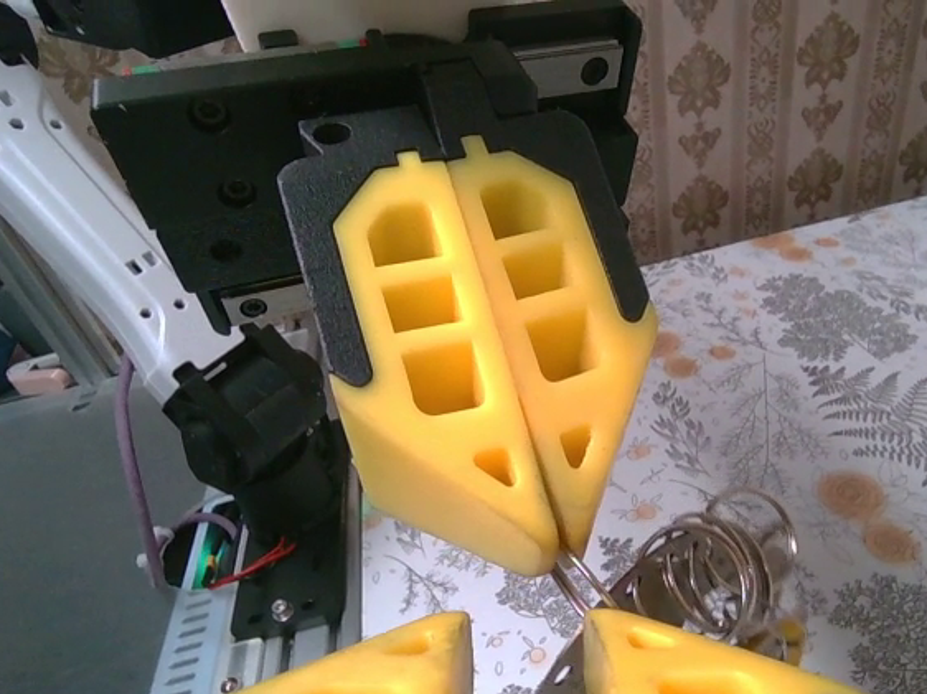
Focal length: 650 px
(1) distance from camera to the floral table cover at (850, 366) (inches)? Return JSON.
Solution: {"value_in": 19.9}
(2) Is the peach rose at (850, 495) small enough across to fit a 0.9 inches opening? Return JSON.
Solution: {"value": false}
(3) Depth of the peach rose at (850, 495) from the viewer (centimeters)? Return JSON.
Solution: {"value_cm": 41.0}
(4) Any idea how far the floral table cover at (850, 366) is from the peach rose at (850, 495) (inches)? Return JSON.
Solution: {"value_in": 5.4}
